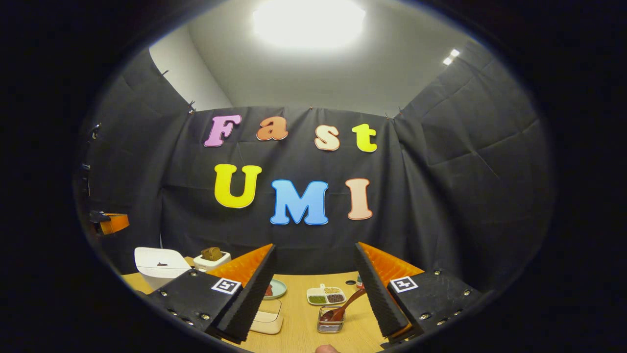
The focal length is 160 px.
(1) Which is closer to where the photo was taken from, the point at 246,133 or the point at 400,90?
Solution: The point at 246,133.
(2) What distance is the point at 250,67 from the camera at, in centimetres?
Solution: 168.3 cm.
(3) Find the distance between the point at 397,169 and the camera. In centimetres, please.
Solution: 105.4 cm.
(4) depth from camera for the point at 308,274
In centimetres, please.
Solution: 82.6 cm.
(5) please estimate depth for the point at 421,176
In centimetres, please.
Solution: 89.7 cm.
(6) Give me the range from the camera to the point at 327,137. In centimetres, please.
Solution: 113.4 cm.
